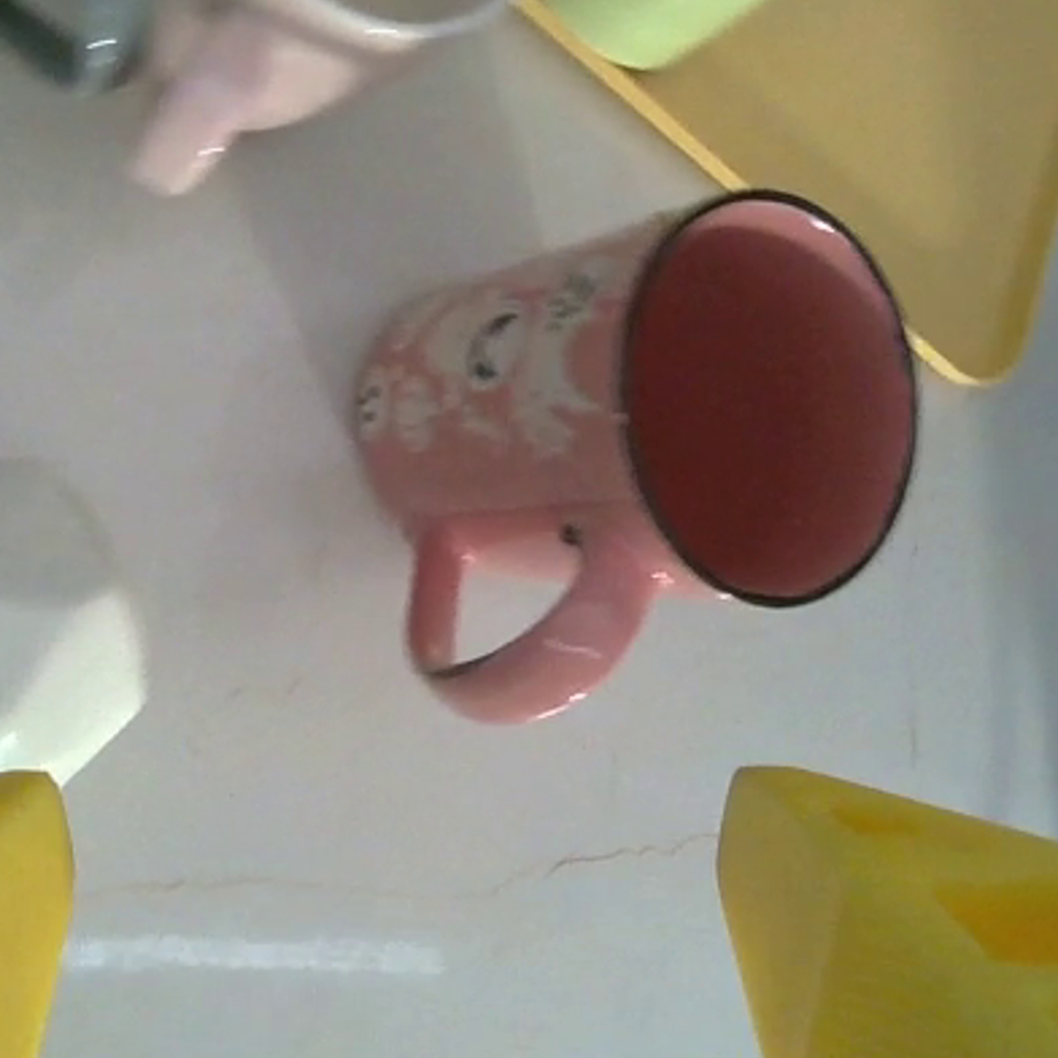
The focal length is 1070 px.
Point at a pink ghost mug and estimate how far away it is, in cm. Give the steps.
Position in the image: (665, 406)
Endpoints: (406, 532), (913, 363)
Size in the image = sqrt((913 - 406)^2 + (532 - 363)^2) = 534 px
Real size: about 12.9 cm
Distance = focal length * real size / size in the image = 1070 * 12.9 / 534 = 25.8 cm
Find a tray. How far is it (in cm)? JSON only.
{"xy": [910, 87], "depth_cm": 42.0}
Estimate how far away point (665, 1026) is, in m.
0.339
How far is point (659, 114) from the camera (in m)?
0.350
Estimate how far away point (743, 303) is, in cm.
25.2
